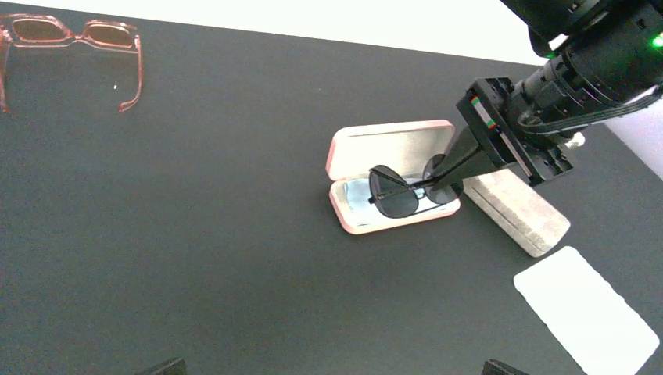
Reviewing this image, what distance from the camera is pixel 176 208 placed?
344 mm

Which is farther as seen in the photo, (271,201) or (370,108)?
(370,108)

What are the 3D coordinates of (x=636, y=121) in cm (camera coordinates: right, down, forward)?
(64.1, -14.6, 71.3)

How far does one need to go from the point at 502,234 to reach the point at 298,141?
0.291 m

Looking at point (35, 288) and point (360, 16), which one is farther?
point (360, 16)

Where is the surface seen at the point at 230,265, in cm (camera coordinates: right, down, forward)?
(-9.9, 7.1, 32.2)

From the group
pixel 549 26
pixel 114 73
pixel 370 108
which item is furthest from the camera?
pixel 370 108

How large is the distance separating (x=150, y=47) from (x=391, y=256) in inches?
17.93

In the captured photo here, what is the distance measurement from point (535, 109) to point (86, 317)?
382 mm

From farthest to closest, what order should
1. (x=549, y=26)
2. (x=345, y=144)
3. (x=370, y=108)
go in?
(x=370, y=108) > (x=345, y=144) > (x=549, y=26)

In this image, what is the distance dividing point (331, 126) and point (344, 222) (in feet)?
0.556

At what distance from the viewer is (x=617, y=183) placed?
58.4cm

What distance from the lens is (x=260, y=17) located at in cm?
60.9

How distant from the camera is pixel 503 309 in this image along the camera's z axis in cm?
36.8

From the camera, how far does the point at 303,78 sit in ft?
1.775

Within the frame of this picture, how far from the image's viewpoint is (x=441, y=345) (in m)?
0.325

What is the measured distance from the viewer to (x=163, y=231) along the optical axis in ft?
1.070

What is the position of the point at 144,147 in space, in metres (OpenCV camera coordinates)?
(-0.215, -0.049, 0.382)

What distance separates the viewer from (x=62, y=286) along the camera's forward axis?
276mm

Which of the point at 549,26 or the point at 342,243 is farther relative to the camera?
the point at 342,243

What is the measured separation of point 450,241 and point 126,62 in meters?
0.490

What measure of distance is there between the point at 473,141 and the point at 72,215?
374mm

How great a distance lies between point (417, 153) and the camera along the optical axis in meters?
0.427
